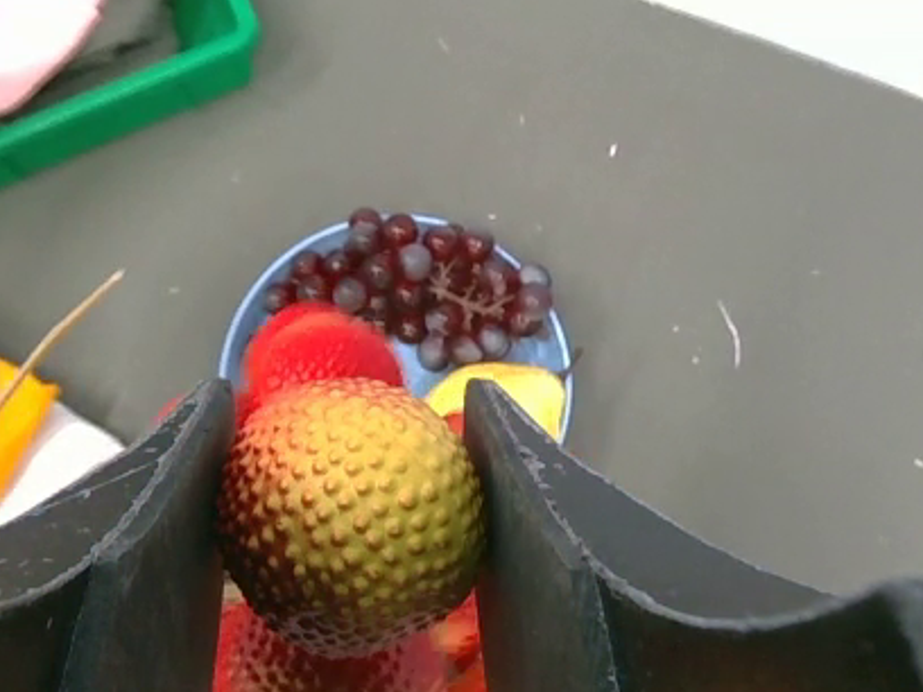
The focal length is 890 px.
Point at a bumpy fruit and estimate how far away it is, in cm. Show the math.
Position in the image: (354, 514)
Edges: (350, 381), (350, 654)
Apparent span = 654 - 381 = 273 px
Real span ≈ 3.6 cm
Depth = focal length * real span / apparent span = 890 * 3.6 / 273 = 11.7 cm
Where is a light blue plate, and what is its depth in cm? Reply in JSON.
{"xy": [548, 349], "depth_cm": 50.9}
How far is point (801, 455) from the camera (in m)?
0.495
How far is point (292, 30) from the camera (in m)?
0.623
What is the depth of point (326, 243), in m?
0.537
